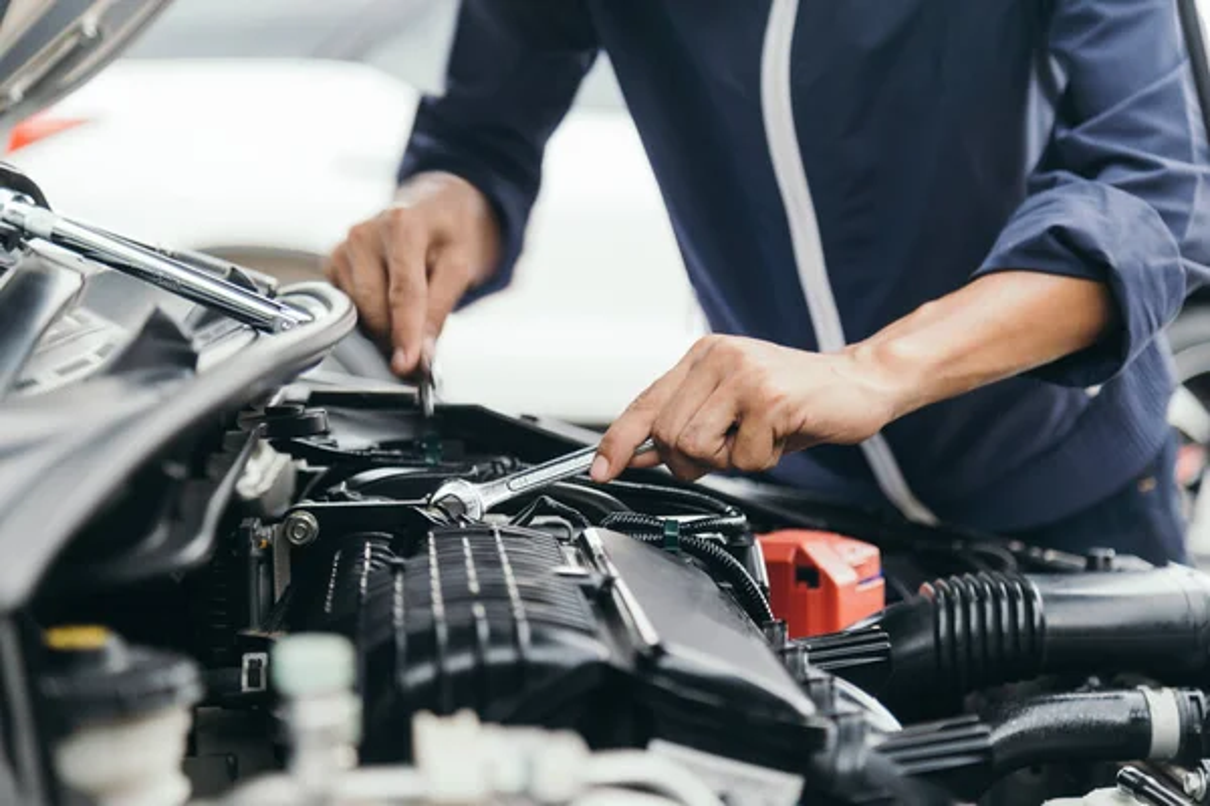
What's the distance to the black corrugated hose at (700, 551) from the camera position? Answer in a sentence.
In this image, the depth of the black corrugated hose at (700, 551) is roughly 154 cm.
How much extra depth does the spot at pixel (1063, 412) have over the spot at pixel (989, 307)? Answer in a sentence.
Along the viewing axis, the spot at pixel (1063, 412) lies beyond the spot at pixel (989, 307) by 27 cm.
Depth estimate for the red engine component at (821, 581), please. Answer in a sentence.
Seen from the camera, the red engine component at (821, 581) lies at a depth of 168 cm.
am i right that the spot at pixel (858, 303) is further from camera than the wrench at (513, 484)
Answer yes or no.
yes
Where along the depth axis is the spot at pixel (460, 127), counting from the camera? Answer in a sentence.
Relative to the camera, the spot at pixel (460, 127) sits at a depth of 210 cm.
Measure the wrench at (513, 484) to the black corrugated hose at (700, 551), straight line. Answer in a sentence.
The real-world distance between the wrench at (513, 484) and the black corrugated hose at (700, 551) is approximately 14 cm.
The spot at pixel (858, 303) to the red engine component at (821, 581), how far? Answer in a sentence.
A string stretched from the spot at pixel (858, 303) to the red engine component at (821, 581) would measure 31 cm.
